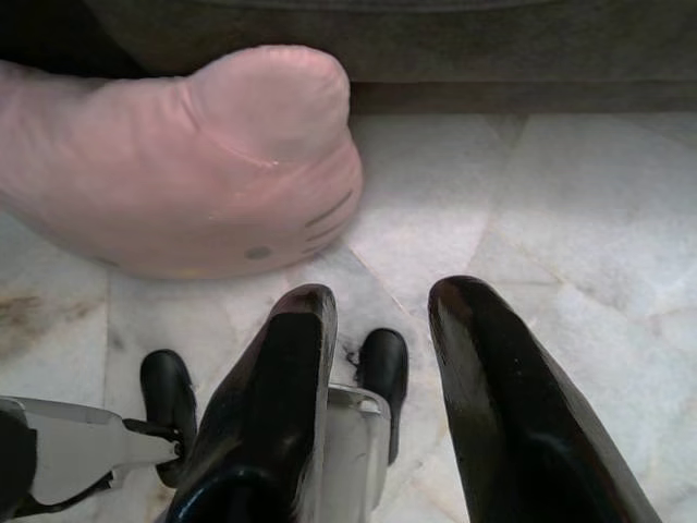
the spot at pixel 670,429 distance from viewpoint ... 63 cm
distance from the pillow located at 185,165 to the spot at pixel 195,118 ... 4 cm
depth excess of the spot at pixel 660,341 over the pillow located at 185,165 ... 24 cm
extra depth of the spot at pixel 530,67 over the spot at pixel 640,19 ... 6 cm
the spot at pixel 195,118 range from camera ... 38 cm
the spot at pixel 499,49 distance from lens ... 38 cm
